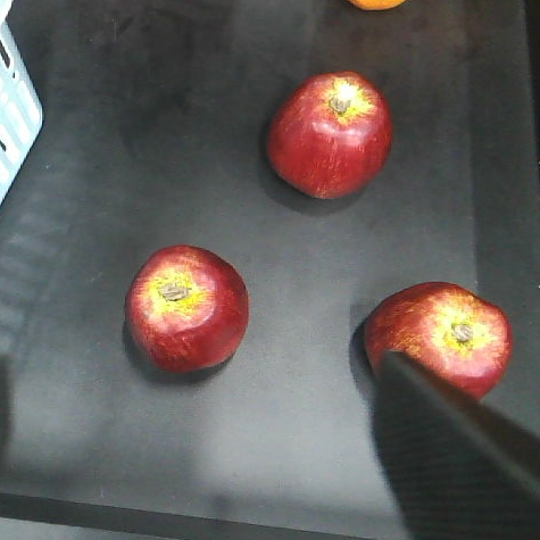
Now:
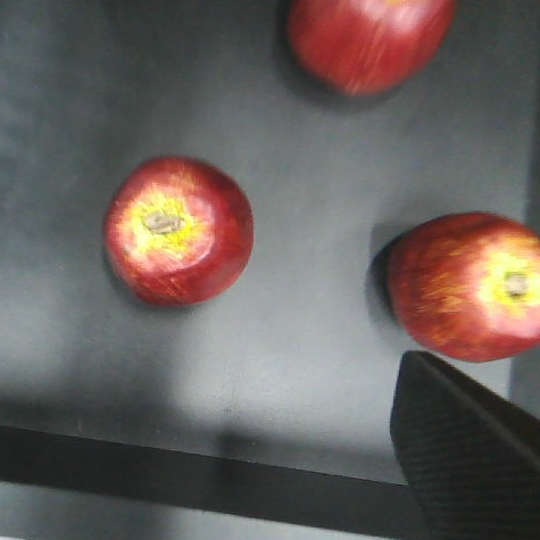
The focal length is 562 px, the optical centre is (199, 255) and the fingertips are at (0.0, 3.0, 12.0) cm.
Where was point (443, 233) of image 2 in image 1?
[401, 298]
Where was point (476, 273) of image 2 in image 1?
[428, 324]
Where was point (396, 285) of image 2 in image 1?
[370, 347]
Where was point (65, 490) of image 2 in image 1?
[99, 530]
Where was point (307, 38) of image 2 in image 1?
[281, 155]
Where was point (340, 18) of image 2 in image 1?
[304, 138]
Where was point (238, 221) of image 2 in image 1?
[235, 292]
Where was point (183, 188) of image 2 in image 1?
[190, 264]
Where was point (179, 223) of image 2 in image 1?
[187, 291]
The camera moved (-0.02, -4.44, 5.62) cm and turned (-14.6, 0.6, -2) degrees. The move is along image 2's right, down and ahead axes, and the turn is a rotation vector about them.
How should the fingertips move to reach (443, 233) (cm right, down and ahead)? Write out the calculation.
Match in image 1: (401, 298)
Lens distortion: small
Corrected for the turn = (401, 298) rotated by (14.6, -0.6, 2) degrees = (398, 161)
Parallax in y = 161 − 233 = -72 px
Pixels from centre = 161 − 255 = -94 px
Depth = (focal length × move down − pixels from centre × move ahead) / parallax = (562 × (-4.44) − (-94) × 5.62) / (-72) = (-2495.28 − (-528.28)) / (-72) = -1967 / (-72) = 27.3 cm
Right of the camera = (x − centre x) × depth / focal length = (443 − 199) × 27.3 / 562 = 11.9 cm
Down from the camera = (y − centre y) × depth / focal length = (233 − 255) × 27.3 / 562 = -1.1 cm
Offset = (right, down, depth) − fingertips = (11.9, -1.1, 27.3) − (0.0, 3.0, 12.0) = (11.9, -4.1, 15.3) cm
Would closing now pinch that exact spot? no
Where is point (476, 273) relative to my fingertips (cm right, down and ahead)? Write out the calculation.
Match in image 1: (428, 324)
Lens distortion: small
Corrected for the turn = (428, 324) rotated by (14.6, -0.6, 2) degrees = (421, 188)
Parallax in y = 188 − 273 = -85 px
Pixels from centre = 188 − 255 = -67 px
Depth = (focal length × move down − pixels from centre × move ahead) / parallax = (562 × (-4.44) − (-67) × 5.62) / (-85) = (-2495.28 − (-376.54)) / (-85) = -2118.74 / (-85) = 24.9 cm
Right of the camera ≈ 12.1 cm
Down from the camera ≈ 0.8 cm
Offset = (right, down, depth) − fingertips = (12.1, 0.8, 24.9) − (0.0, 3.0, 12.0) = (12.1, -2.2, 12.9) cm
Would closing now pinch that exact spot? no
